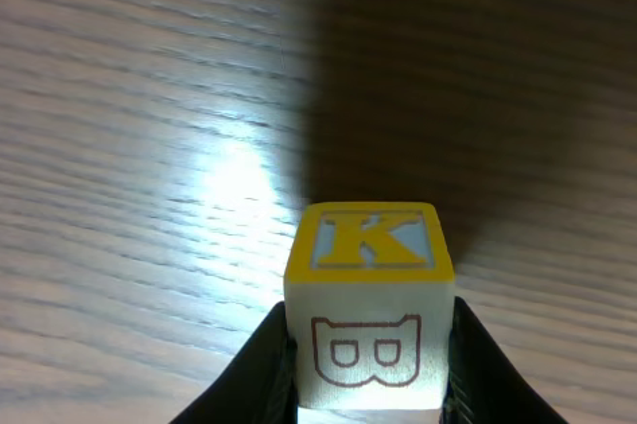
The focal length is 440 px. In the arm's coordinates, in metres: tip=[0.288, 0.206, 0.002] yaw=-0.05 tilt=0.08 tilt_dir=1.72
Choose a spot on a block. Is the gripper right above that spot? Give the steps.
Block: at (371, 291)
Spot straight below the gripper: (361, 340)
Error right in the image ~ 0.003 m
Error up in the image ~ 0.023 m
Image right, in the arm's axes = (cos(yaw), sin(yaw)) = (cos(-0.05), sin(-0.05)) = (0.999, -0.050)
Image up, in the arm's axes = (-sin(yaw), cos(yaw)) = (0.050, 0.999)
Move = error right * image right + error up * image up = 0.003 * (0.999, -0.050) + 0.023 * (0.050, 0.999) = (0.004, 0.023) m
Goal = tip + move = (0.288, 0.206) + (0.004, 0.023) = (0.292, 0.229) m
Distance to move = sqrt(0.004**2 + 0.023**2) = 0.023 m
Lined up (within 0.02 m)? 0.023 >= 0.02, so no
